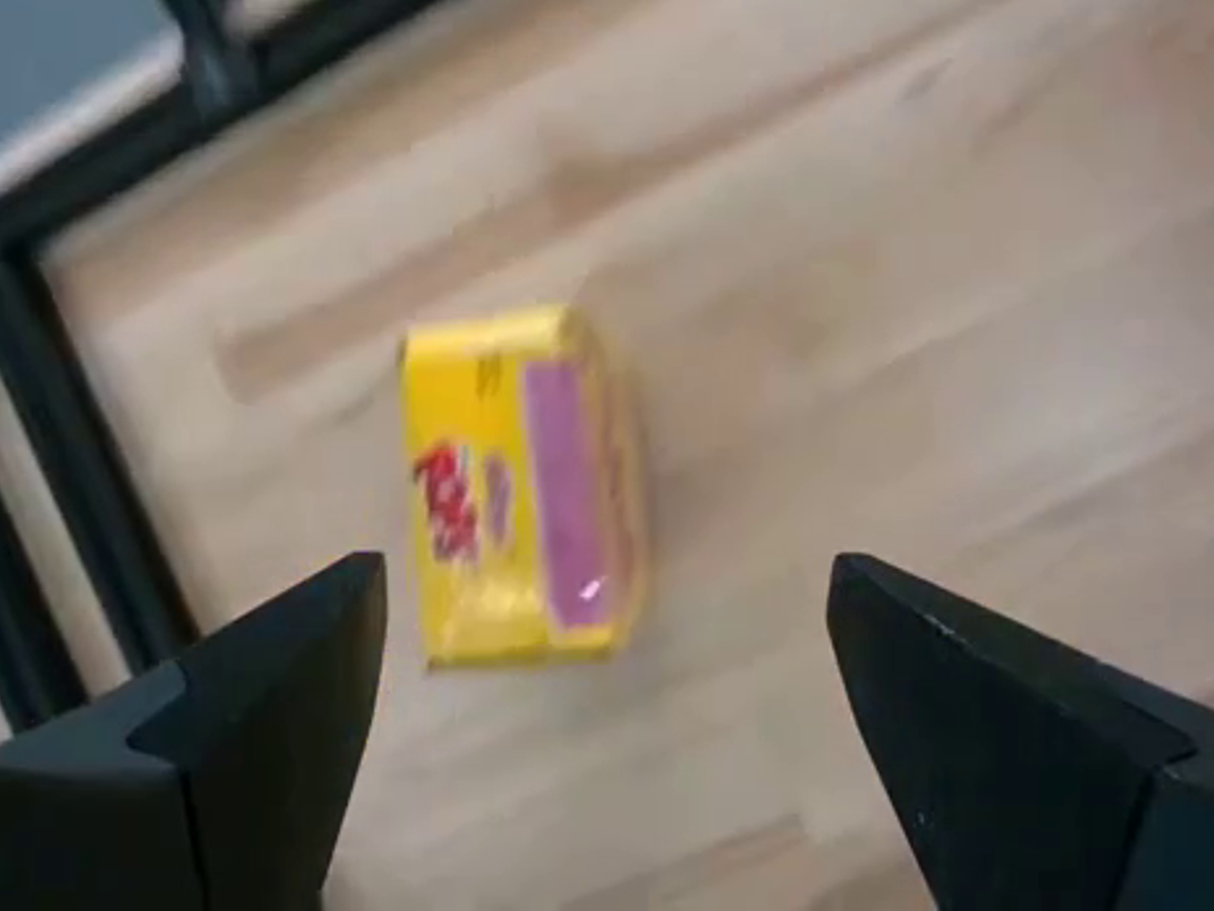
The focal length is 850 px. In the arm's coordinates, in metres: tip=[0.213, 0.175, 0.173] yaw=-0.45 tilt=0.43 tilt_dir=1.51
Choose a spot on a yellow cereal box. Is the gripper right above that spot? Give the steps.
Yellow cereal box: pixel (516, 488)
Where the gripper would land: (667, 528)
Error right in the image ≈ -0.025 m
Error up in the image ≈ 0.013 m
Image right, in the arm's axes = (cos(yaw), sin(yaw)) = (cos(-0.45), sin(-0.45)) = (0.900, -0.435)
Image up, in the arm's axes = (-sin(yaw), cos(yaw)) = (0.435, 0.900)
Move = error right * image right + error up * image up = -0.025 * (0.900, -0.435) + 0.013 * (0.435, 0.900) = (-0.017, 0.023) m
Goal = tip + move = (0.213, 0.175) + (-0.017, 0.023) = (0.196, 0.198) m
Distance to move = sqrt((-0.017)^2 + 0.023^2) = 0.029 m
Lined up (within 0.02 m)? 0.029 >= 0.02, so no
